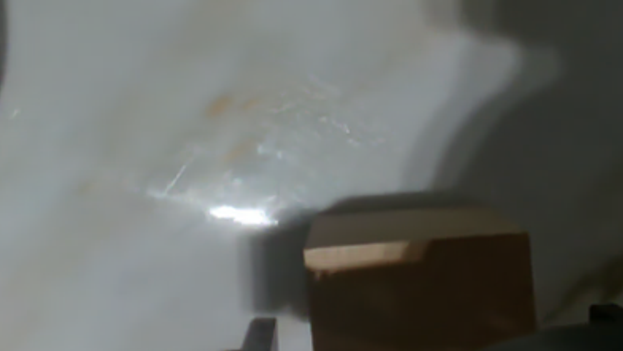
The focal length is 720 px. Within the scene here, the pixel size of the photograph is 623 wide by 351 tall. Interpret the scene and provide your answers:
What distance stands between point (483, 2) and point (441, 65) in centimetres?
2.5

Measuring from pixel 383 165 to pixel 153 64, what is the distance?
87 millimetres

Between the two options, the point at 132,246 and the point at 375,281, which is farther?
the point at 132,246

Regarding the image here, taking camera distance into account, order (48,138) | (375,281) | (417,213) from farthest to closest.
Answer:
(48,138)
(417,213)
(375,281)

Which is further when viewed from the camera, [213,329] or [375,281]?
[213,329]

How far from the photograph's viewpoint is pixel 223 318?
0.826ft

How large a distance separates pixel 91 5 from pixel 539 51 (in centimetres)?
15.3

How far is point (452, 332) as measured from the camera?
186mm

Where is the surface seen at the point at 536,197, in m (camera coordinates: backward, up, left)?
(-0.243, -0.007, -0.075)

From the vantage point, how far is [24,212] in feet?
0.830

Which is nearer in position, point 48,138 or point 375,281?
point 375,281

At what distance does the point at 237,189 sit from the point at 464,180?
7.8cm

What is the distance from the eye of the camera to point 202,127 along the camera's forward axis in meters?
0.247

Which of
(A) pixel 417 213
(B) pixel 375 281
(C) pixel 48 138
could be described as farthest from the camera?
(C) pixel 48 138

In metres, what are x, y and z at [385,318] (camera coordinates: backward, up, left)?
(-0.187, -0.037, -0.019)

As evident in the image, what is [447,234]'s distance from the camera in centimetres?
18.9

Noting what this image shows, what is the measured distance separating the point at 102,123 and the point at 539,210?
0.500 feet

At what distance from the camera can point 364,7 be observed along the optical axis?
0.792 feet

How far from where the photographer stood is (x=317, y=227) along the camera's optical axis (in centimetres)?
21.9

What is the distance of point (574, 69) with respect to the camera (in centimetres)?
23.9

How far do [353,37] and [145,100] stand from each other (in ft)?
0.246

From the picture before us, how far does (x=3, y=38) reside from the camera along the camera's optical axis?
9.81 inches

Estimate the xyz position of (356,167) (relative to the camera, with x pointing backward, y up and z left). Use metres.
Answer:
(-0.245, 0.003, -0.015)
